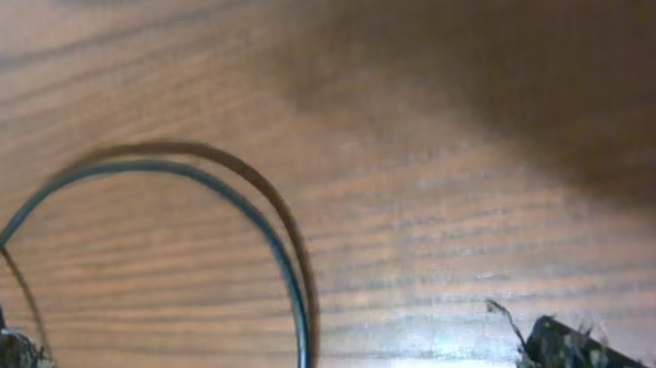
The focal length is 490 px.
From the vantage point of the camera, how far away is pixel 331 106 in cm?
16.8

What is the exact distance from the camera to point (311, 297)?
0.174m

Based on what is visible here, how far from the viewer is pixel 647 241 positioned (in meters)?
0.138

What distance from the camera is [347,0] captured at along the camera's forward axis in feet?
0.536

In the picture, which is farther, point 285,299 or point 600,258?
point 285,299

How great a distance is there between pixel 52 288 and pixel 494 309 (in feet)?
0.659

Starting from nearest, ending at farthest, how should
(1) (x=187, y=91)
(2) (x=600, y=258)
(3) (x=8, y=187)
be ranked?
(2) (x=600, y=258) < (1) (x=187, y=91) < (3) (x=8, y=187)

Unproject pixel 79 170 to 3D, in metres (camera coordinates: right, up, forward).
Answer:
(-0.115, 0.006, 0.215)

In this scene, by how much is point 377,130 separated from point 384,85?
0.047ft

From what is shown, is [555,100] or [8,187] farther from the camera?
[8,187]

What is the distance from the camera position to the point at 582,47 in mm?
140

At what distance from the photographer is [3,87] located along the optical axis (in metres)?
0.233

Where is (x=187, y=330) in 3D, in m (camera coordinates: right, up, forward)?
(-0.059, -0.061, 0.197)

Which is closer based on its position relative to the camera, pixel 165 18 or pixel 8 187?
pixel 165 18

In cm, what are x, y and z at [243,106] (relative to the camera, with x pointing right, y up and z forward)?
(-3.2, 2.9, 18.0)

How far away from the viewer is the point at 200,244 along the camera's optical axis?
7.54 inches

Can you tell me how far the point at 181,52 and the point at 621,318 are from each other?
6.67 inches

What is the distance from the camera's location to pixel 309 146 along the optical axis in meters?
0.171

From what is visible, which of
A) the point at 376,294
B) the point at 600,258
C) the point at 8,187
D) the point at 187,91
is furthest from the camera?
the point at 8,187

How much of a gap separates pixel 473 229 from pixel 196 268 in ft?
0.348

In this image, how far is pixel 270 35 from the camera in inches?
6.88

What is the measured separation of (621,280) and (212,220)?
13.2 centimetres

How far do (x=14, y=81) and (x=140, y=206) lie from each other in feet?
0.336
